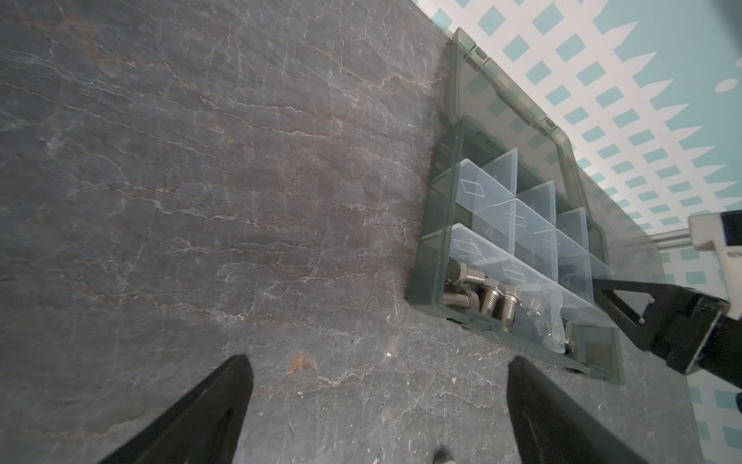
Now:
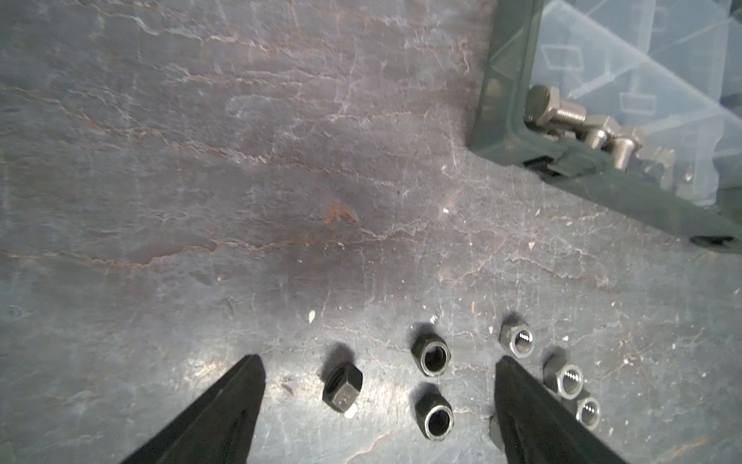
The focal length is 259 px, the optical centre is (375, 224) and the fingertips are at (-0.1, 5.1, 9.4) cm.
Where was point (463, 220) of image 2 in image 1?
[402, 362]
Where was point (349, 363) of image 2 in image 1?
out of view
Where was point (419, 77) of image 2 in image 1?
[372, 247]
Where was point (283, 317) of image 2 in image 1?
out of view
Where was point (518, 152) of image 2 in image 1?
[440, 313]
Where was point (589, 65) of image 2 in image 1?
[483, 252]
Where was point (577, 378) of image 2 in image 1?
out of view
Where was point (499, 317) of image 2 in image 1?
[431, 453]
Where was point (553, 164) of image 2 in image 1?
[464, 324]
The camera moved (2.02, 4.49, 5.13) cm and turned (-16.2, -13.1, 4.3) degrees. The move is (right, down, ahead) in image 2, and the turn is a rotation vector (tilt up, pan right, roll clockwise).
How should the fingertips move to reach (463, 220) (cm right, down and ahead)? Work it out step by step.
Same point in image 1: (402, 362)
Lens distortion: small, but non-square pixels can throw off triangulation
Depth ≈ 18.2 cm
Right of the camera = (x - centre x) * depth / focal length = (463 - 375) * 18.2 / 259 = 6.2 cm
Down from the camera = (y - centre y) * depth / focal length = (220 - 224) * 18.2 / 259 = -0.3 cm
From the fingertips = (right, down, depth) - fingertips = (6.2, -0.3, 18.2) - (-0.1, 5.1, 9.4) = (6.3, -5.4, 8.8) cm
Between the fingers? no
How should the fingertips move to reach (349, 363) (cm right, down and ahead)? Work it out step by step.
Same point in image 1: out of view, so can't triangulate
Depth ≈ 14.8 cm
Right of the camera ≈ -1.5 cm
Down from the camera ≈ 7.5 cm
From the fingertips = (right, down, depth) - fingertips = (-1.5, 7.5, 14.8) - (-0.1, 5.1, 9.4) = (-1.4, 2.4, 5.4) cm
Between the fingers? no
